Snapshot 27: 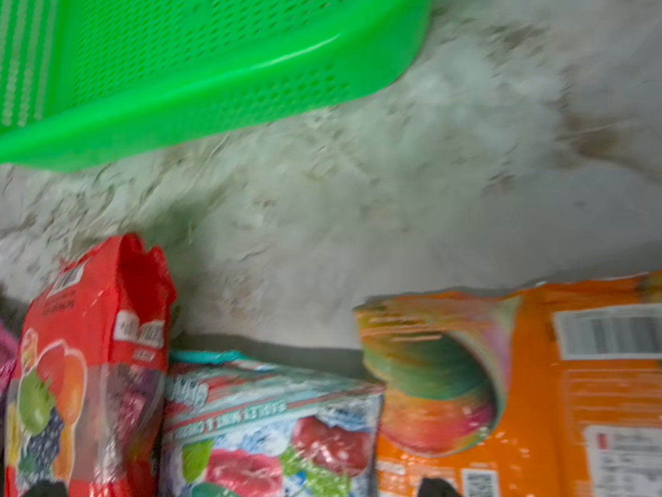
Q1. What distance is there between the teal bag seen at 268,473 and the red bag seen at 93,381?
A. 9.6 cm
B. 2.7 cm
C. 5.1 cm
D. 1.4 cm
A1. A. 9.6 cm

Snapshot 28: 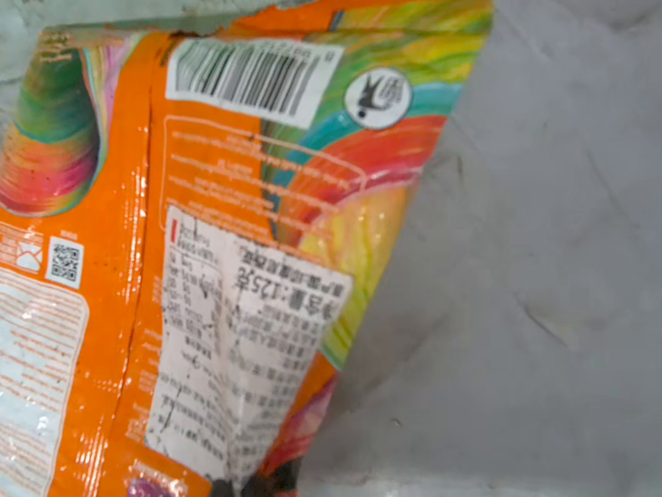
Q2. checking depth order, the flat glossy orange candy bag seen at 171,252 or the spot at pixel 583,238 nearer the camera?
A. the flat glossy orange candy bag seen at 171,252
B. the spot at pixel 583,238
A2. A. the flat glossy orange candy bag seen at 171,252

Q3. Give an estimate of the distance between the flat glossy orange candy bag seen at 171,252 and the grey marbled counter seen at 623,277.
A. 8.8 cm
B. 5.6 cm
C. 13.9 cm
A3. C. 13.9 cm

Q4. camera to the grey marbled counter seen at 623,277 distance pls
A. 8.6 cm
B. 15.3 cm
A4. B. 15.3 cm

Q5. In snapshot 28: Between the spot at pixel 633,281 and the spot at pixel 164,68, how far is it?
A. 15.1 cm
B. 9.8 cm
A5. A. 15.1 cm

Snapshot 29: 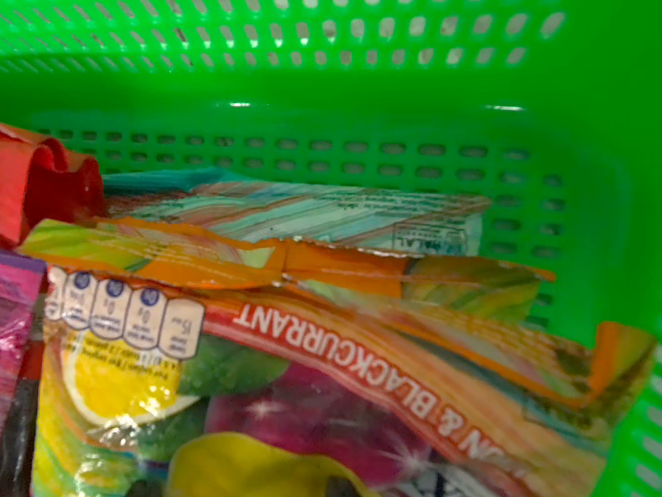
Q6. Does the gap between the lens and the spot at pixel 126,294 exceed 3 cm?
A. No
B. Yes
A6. B. Yes

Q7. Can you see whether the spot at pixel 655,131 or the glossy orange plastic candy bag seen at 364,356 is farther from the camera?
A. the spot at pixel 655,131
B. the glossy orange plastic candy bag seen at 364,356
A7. A. the spot at pixel 655,131

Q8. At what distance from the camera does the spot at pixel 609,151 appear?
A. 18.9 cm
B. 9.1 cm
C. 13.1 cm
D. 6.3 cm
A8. C. 13.1 cm

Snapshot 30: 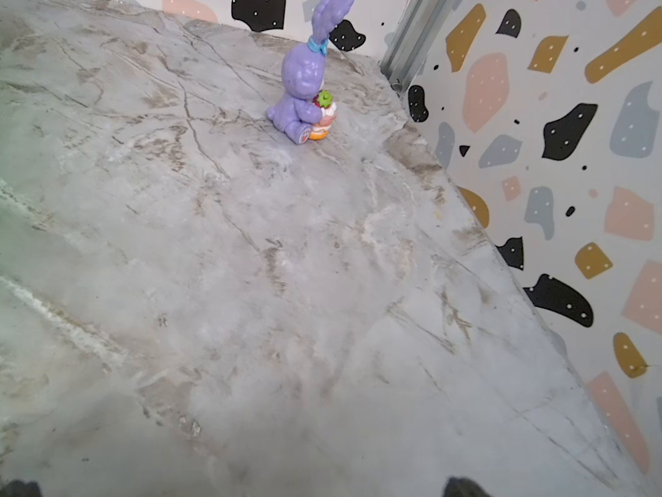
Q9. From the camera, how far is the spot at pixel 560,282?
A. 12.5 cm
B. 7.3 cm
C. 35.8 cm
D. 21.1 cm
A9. C. 35.8 cm

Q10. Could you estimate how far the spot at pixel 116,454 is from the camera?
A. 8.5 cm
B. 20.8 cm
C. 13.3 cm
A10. C. 13.3 cm

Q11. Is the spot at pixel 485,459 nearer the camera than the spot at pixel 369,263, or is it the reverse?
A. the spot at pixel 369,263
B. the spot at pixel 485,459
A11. B. the spot at pixel 485,459

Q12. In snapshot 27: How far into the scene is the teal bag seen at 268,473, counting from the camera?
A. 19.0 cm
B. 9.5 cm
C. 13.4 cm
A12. A. 19.0 cm

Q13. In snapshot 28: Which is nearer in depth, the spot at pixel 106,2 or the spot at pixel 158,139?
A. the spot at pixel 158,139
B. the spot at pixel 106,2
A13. A. the spot at pixel 158,139

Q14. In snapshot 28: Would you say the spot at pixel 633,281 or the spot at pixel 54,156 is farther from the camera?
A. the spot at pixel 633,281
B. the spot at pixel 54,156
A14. A. the spot at pixel 633,281

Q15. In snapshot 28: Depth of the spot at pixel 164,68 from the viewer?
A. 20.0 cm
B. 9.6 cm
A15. B. 9.6 cm

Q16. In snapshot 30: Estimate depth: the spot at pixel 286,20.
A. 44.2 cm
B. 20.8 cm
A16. A. 44.2 cm

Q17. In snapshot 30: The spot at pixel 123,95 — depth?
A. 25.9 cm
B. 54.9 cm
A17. A. 25.9 cm

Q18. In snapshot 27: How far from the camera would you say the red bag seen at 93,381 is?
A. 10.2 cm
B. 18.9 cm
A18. B. 18.9 cm

